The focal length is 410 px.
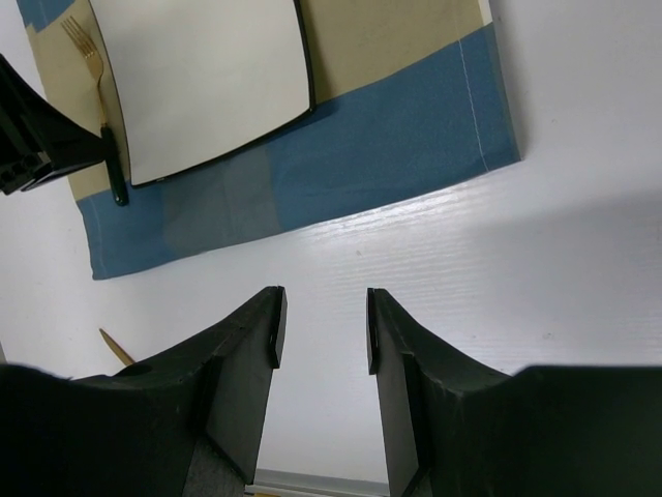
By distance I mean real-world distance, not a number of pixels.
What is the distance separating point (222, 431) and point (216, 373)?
0.044 feet

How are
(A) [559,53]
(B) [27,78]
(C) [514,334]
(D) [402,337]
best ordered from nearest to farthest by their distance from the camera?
(D) [402,337]
(A) [559,53]
(C) [514,334]
(B) [27,78]

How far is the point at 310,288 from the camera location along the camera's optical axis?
33.8 cm

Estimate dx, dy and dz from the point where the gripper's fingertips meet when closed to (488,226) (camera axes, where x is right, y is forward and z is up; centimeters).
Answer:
(10.2, 11.3, 3.2)

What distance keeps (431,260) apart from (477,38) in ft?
0.463

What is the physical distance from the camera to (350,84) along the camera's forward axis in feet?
0.933

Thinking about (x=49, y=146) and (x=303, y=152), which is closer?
(x=303, y=152)

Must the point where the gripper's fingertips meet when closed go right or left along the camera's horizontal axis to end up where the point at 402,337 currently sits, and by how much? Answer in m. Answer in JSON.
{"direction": "right", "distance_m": 0.021}

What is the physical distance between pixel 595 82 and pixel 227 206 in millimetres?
278

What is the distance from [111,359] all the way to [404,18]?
0.501m

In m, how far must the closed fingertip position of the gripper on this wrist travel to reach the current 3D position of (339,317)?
0.185

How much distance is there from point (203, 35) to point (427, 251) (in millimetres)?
252

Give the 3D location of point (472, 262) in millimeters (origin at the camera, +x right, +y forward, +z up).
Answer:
(88, 271, -11)

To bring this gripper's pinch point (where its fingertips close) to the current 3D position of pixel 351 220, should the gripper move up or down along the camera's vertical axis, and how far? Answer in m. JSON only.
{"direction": "up", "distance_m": 0.038}

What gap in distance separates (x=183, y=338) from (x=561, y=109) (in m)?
0.395

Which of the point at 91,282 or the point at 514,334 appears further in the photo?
the point at 91,282

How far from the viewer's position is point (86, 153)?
1.241 ft

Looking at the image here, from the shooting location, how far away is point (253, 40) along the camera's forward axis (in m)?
0.307

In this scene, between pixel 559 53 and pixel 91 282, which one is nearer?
pixel 559 53

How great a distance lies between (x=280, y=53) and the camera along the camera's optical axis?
11.65 inches

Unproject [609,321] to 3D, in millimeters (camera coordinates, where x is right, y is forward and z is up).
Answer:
(160, 238, -45)

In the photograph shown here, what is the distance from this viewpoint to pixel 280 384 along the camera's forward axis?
372mm

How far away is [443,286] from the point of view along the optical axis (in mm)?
284

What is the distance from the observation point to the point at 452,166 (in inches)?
10.07

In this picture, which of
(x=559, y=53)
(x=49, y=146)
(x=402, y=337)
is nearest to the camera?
(x=402, y=337)

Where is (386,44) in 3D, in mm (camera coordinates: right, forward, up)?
(31, 268, 133)

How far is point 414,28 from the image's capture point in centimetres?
25.6
